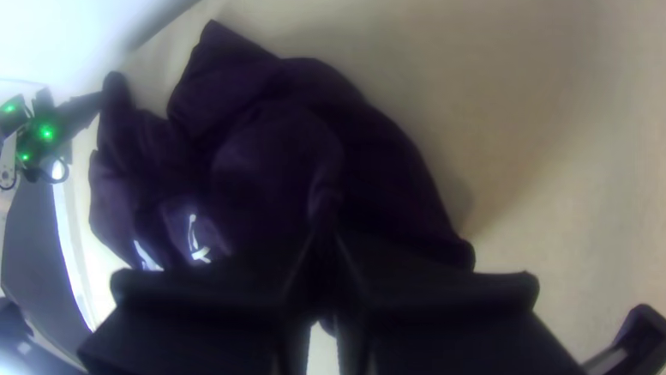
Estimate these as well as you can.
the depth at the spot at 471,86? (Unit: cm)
around 18 cm
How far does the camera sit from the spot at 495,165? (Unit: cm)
around 18 cm
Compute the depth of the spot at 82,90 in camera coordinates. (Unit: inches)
around 33 in
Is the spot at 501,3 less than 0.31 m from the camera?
yes
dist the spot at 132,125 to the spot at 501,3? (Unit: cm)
around 44 cm
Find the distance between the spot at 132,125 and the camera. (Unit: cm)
around 33 cm
